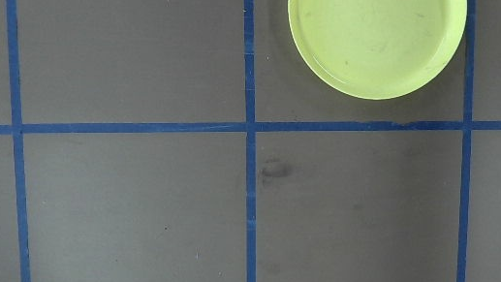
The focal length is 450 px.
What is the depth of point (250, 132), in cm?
48.3
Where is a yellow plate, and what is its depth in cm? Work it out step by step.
Location: (376, 4)
Endpoints: (289, 17), (465, 17)
Size in pixels = 465 − 289 = 176 px
Actual size ≈ 18.4 cm
Depth = focal length × actual size / size in pixels = 450 × 18.4 / 176 = 47.0 cm
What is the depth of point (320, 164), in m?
0.491
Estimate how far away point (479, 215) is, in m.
0.506
